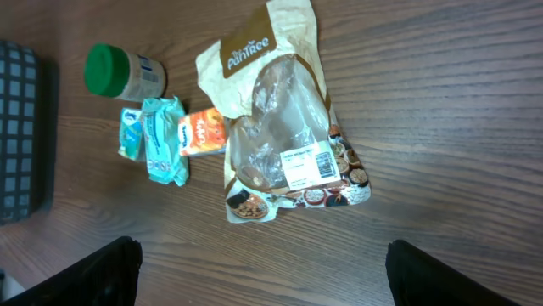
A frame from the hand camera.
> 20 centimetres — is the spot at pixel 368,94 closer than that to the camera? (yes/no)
no
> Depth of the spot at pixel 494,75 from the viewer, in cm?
About 21.4 centimetres.
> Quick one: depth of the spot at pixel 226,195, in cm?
Looks like 29.7 centimetres.
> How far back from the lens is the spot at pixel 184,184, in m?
Somewhere near 0.386 metres.
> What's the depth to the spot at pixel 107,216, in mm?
Roughly 485 millimetres from the viewpoint.
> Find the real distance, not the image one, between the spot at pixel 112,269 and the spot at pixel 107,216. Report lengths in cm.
The distance is about 48.1 centimetres.
